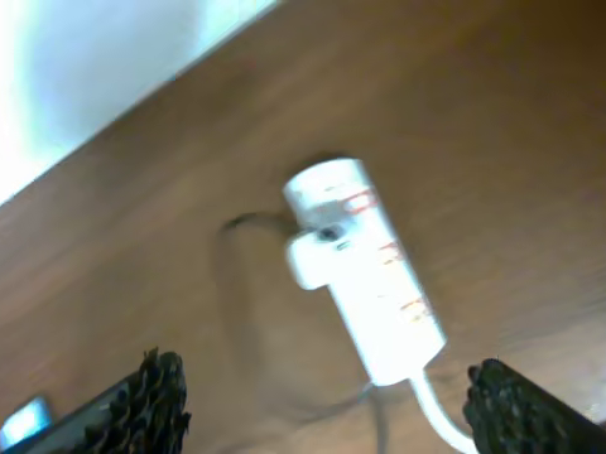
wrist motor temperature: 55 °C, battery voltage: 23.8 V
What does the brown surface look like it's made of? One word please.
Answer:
Wood
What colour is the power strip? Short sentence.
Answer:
The power strip is white.
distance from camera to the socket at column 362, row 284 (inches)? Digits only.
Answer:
14.4
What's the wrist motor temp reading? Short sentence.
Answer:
The wrist motor temperature is 55 °C.
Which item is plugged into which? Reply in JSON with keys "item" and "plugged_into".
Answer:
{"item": "plug", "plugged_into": "power strip"}
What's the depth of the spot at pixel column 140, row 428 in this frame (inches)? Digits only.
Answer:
3.1
